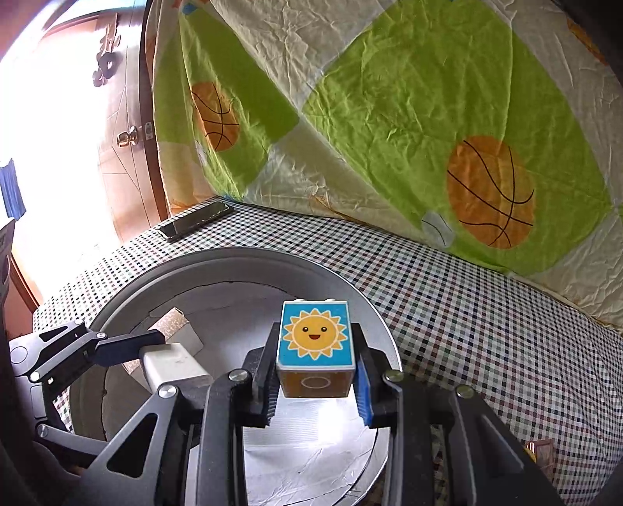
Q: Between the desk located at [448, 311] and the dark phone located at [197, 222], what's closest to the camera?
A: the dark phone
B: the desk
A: B
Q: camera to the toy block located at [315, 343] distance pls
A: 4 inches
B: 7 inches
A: A
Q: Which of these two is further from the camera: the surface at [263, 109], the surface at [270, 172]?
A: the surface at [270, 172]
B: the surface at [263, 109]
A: A
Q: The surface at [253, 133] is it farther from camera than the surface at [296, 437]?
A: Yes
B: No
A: A
